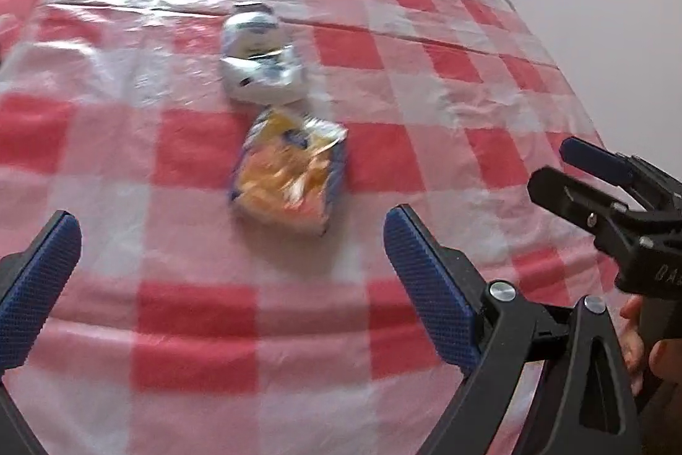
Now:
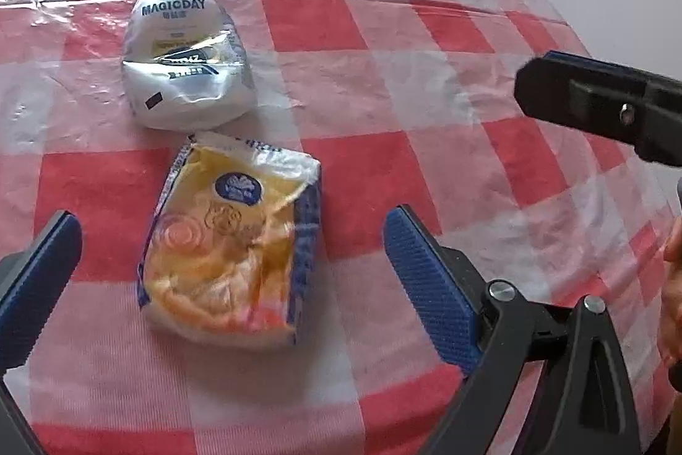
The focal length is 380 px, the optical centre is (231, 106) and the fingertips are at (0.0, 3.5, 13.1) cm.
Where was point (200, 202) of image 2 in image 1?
[273, 143]
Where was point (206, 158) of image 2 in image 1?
[279, 118]
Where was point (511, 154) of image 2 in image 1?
[484, 152]
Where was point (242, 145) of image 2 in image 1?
[299, 115]
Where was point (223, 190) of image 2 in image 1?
[287, 138]
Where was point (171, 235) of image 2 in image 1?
[255, 159]
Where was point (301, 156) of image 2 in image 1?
[335, 125]
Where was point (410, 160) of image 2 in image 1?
[406, 143]
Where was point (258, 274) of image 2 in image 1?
[307, 185]
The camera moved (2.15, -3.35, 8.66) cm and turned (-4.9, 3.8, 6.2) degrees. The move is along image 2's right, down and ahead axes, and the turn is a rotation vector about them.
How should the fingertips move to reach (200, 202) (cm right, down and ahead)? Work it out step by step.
Same point in image 1: (273, 143)
Lens distortion: small
Without the rotation = (273, 143) rotated by (4.9, -3.8, -6.2) degrees = (250, 107)
Shift in y = 107 − 202 = -95 px
Pixels from centre = 107 − 106 = 1 px
Depth = (focal length × move down − pixels from centre × move ahead) ÷ shift = (380 × (-3.35) − 1 × 8.66) ÷ (-95) = (-1273 − 8.66) ÷ (-95) = -1281.66 ÷ (-95) = 13.5 cm
Right of the camera = (x − centre x) × depth ÷ focal length = (200 − 231) × 13.5 ÷ 380 = -1.1 cm
Down from the camera = (y − centre y) × depth ÷ focal length = (202 − 106) × 13.5 ÷ 380 = 3.4 cm
From the fingertips = (right, down, depth) − fingertips = (-1.1, 3.4, 13.5) − (0.0, 3.5, 13.1) = (-1.1, -0.1, 0.4) cm
Between the fingers? yes
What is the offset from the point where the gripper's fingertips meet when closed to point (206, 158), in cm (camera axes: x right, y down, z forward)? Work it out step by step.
Same point in image 1: (279, 118)
Lens distortion: small
Without the rotation = (279, 118) rotated by (4.9, -3.8, -6.2) degrees = (253, 82)
Shift in y = 82 − 158 = -76 px
Pixels from centre = 82 − 106 = -24 px
Depth = (focal length × move down − pixels from centre × move ahead) ÷ shift = (380 × (-3.35) − (-24) × 8.66) ÷ (-76) = (-1273 − (-207.84)) ÷ (-76) = -1065.16 ÷ (-76) = 14.0 cm
Right of the camera = (x − centre x) × depth ÷ focal length = (206 − 231) × 14.0 ÷ 380 = -0.9 cm
Down from the camera = (y − centre y) × depth ÷ focal length = (158 − 106) × 14.0 ÷ 380 = 1.9 cm
From the fingertips = (right, down, depth) − fingertips = (-0.9, 1.9, 14.0) − (0.0, 3.5, 13.1) = (-0.9, -1.6, 0.9) cm
Between the fingers? maybe
